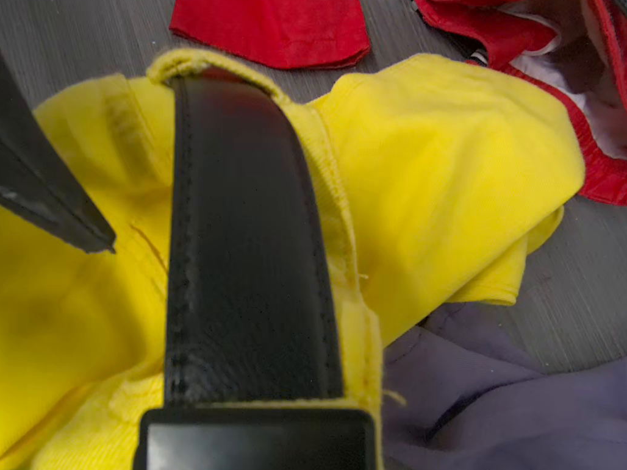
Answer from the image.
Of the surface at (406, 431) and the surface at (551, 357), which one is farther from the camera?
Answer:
surface at (551, 357)
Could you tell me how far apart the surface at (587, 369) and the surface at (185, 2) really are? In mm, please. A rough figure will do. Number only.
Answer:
421
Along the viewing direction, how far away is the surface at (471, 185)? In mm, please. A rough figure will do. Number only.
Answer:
230
